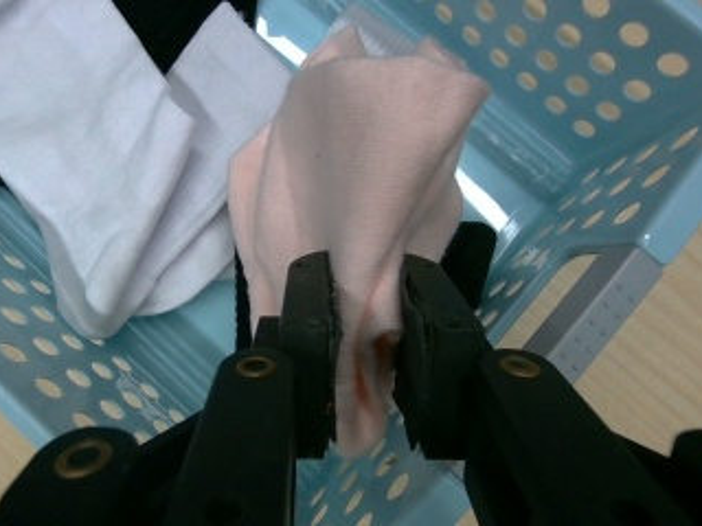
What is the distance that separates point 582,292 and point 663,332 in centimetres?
11.1

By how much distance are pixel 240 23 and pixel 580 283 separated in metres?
0.16

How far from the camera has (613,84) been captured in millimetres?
173

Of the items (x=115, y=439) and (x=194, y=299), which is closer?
(x=115, y=439)

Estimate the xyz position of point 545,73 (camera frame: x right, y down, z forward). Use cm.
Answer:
(7.5, -7.4, 19.0)

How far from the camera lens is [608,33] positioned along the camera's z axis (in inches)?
6.27

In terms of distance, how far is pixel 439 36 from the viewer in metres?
0.21

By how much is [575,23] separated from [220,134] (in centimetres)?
13.2

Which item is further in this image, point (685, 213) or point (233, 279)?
point (233, 279)

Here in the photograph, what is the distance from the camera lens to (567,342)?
0.13m

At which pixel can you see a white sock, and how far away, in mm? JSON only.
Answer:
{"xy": [75, 165], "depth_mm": 184}

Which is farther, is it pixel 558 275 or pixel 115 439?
pixel 558 275

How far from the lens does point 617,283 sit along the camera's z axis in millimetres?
130

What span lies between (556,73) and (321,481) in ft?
0.60

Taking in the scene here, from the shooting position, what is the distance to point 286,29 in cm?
21.6

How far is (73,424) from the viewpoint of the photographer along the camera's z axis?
0.417 feet

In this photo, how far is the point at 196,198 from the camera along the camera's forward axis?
0.18 meters

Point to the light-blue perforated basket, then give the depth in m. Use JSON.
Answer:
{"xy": [698, 187], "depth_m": 0.135}

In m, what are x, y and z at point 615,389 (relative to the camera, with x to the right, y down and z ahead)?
(0.114, 0.054, 0.213)
